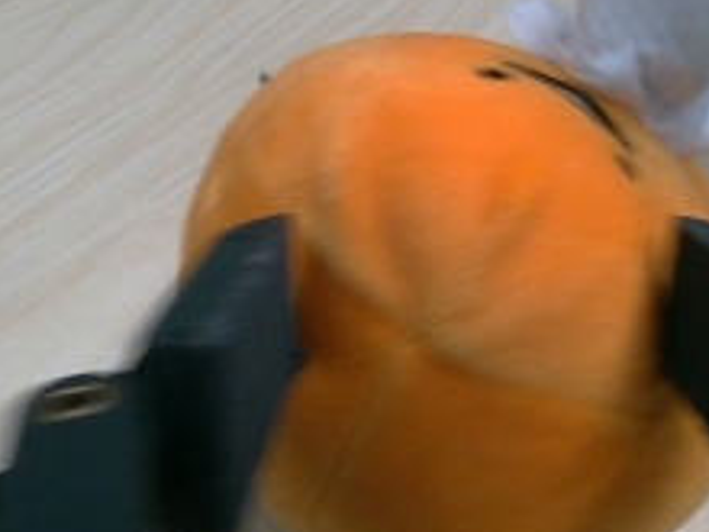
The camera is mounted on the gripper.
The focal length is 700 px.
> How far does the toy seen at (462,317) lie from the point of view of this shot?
Somewhere near 9.1cm.
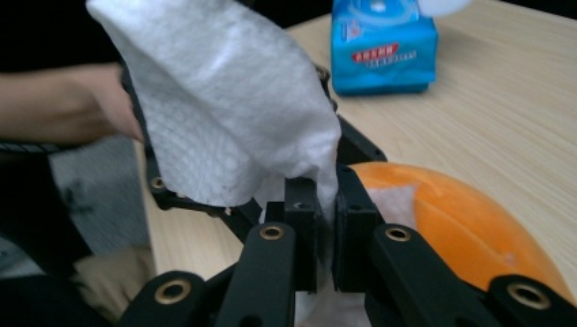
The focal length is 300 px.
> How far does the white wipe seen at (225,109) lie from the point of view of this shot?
Somewhere near 7.6cm.
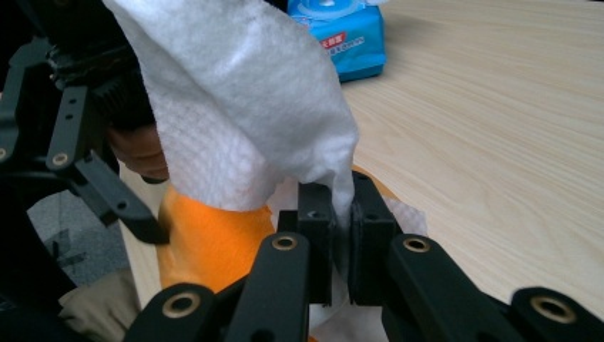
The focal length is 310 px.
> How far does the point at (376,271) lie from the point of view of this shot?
Somewhere near 7.6cm.
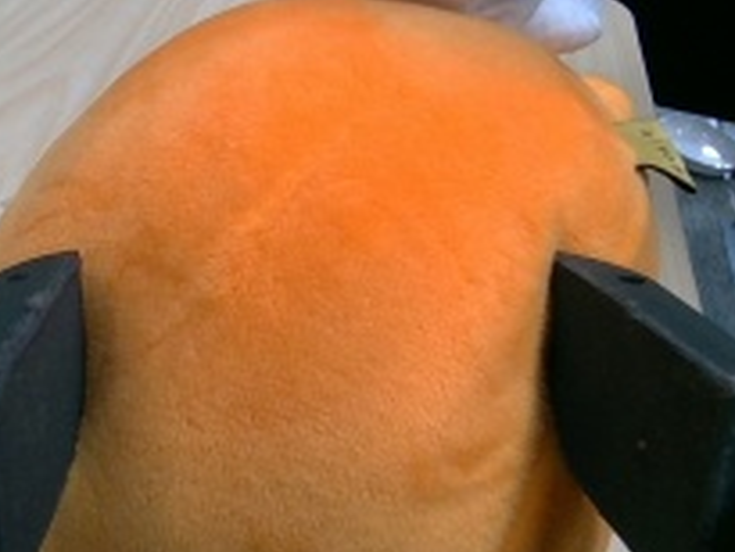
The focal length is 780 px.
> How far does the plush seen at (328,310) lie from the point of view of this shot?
Somewhere near 9.0cm.
